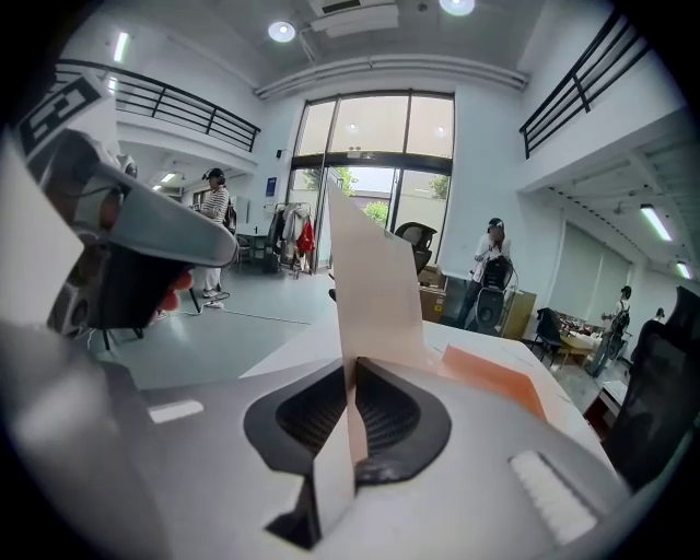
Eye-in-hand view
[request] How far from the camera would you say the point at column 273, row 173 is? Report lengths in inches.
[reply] 127.3 inches
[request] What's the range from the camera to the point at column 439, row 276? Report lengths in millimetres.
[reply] 2298 millimetres
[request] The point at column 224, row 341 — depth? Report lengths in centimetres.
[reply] 120.3 centimetres
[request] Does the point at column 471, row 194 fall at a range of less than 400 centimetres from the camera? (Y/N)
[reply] Y
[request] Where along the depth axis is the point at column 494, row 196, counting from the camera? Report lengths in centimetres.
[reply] 201.0 centimetres
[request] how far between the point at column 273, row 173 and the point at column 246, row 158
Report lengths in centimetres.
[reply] 89.0 centimetres
